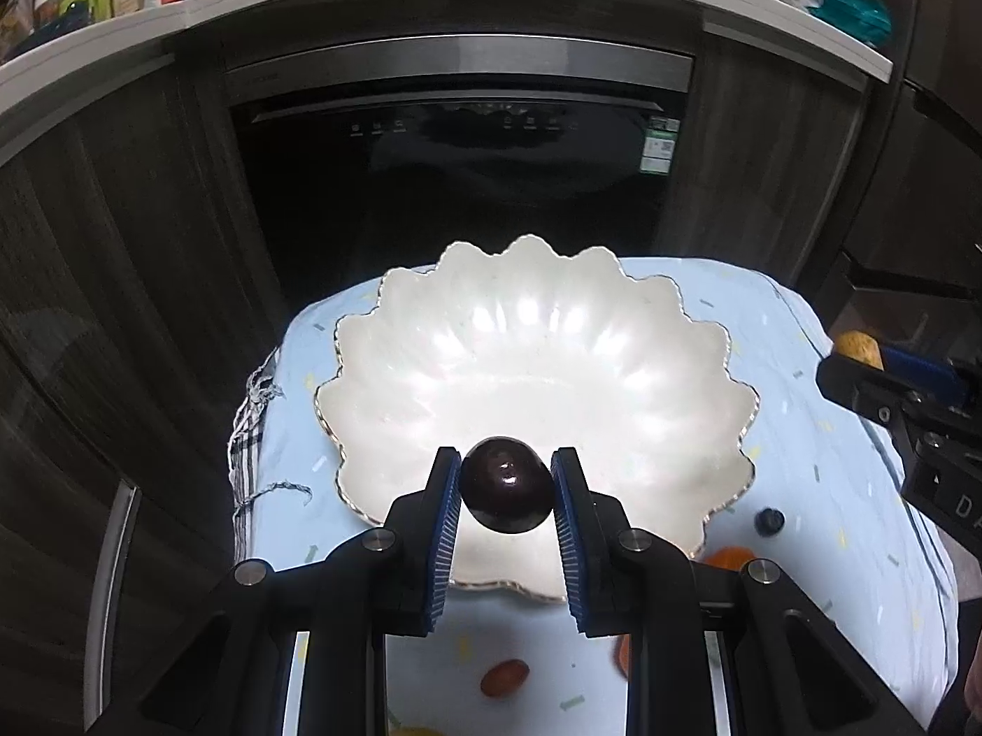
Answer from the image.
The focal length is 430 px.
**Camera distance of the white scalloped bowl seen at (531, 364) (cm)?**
Roughly 34.2 centimetres from the viewpoint.

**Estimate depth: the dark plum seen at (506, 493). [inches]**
Around 4.1 inches.

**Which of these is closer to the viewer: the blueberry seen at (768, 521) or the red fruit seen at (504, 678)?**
Pretty sure it's the red fruit.

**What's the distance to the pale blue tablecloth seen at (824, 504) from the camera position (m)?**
Depth: 0.255 metres.

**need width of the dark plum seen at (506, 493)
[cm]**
About 2.4 centimetres across.

